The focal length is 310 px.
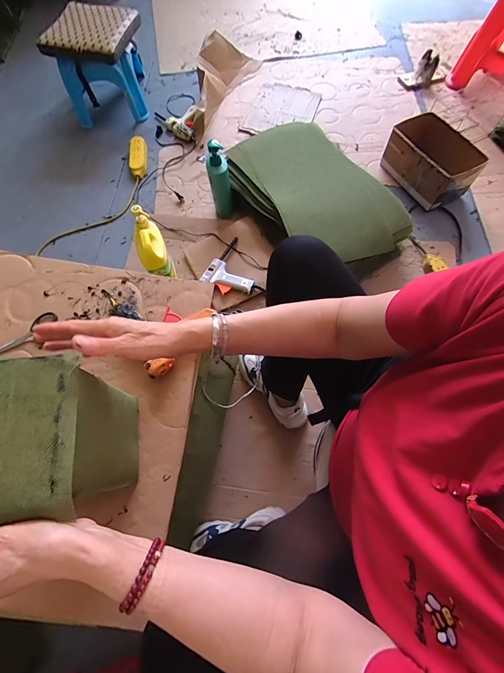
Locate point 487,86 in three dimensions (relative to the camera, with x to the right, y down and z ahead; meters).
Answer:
(0.939, -0.995, 1.227)

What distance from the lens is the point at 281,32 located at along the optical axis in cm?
144.4

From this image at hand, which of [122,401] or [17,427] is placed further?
[122,401]

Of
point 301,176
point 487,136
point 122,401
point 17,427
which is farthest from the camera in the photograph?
point 487,136

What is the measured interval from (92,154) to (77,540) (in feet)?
4.359

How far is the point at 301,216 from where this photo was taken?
0.897 metres

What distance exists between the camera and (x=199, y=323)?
0.376m

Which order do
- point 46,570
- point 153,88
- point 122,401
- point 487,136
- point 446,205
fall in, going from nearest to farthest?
point 46,570 < point 122,401 < point 446,205 < point 487,136 < point 153,88

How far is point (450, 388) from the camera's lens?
261mm

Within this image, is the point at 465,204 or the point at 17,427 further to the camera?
the point at 465,204

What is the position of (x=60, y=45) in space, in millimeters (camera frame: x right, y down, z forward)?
(-652, -989, 1050)

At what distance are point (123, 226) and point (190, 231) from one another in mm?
251

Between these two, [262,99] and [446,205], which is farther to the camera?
[262,99]

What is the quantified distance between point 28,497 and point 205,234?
92.2 cm

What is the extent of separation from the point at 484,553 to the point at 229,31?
2011 millimetres

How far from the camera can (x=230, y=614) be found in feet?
0.893

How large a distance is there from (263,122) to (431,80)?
2.413 feet

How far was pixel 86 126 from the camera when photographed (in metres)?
1.286

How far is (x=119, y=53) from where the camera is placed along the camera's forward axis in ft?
3.520

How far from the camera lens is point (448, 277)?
278 mm

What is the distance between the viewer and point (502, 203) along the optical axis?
110.4 cm

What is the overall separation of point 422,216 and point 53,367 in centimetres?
118.4

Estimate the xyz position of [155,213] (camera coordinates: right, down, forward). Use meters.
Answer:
(-0.349, -0.445, 1.119)
